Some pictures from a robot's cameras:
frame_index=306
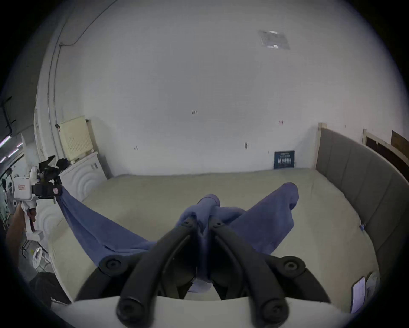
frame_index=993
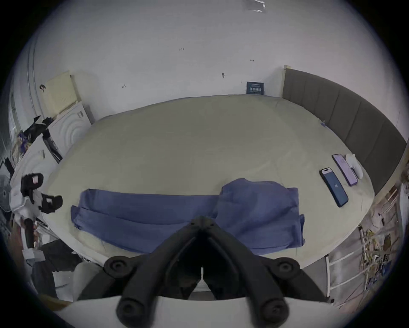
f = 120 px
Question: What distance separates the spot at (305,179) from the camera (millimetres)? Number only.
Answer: 288

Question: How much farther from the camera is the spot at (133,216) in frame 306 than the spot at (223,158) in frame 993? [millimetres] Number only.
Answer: 215

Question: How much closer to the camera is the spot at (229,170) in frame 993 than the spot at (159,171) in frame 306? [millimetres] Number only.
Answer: 741

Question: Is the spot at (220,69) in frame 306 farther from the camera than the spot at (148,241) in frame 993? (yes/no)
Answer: yes

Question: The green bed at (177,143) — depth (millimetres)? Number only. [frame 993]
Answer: 455

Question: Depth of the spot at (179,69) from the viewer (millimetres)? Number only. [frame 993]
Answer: 845

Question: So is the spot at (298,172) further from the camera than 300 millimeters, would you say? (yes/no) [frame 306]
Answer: yes

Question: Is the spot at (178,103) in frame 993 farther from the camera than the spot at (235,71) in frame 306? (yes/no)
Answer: yes

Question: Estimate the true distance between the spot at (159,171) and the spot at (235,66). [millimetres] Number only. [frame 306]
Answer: 1060

